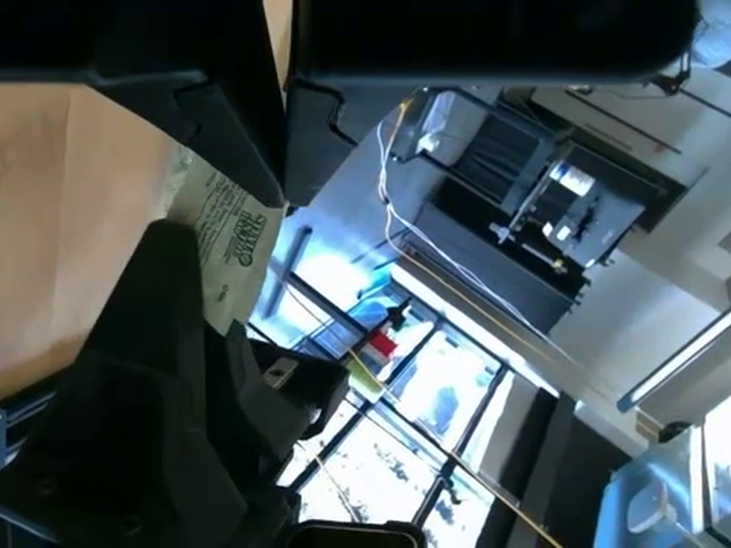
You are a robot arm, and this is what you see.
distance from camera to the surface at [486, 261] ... 4.2 m
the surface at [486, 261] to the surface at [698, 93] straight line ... 1.9 m
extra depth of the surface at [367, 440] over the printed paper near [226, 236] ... 3.3 m
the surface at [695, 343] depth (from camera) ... 3.4 m
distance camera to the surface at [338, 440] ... 3.4 m
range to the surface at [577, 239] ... 3.0 m
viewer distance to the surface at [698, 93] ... 3.6 m
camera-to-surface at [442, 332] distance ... 4.4 m
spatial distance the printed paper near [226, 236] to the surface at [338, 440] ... 3.5 m
